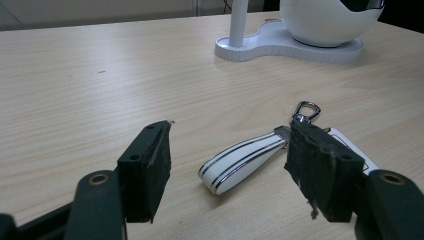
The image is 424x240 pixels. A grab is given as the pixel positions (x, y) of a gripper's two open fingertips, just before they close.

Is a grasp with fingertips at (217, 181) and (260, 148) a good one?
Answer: No

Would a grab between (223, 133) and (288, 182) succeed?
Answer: Yes

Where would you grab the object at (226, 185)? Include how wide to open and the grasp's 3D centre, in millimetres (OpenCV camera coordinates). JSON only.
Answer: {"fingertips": [[232, 141], [272, 175]], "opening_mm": 41, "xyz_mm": [29, 28, 162]}

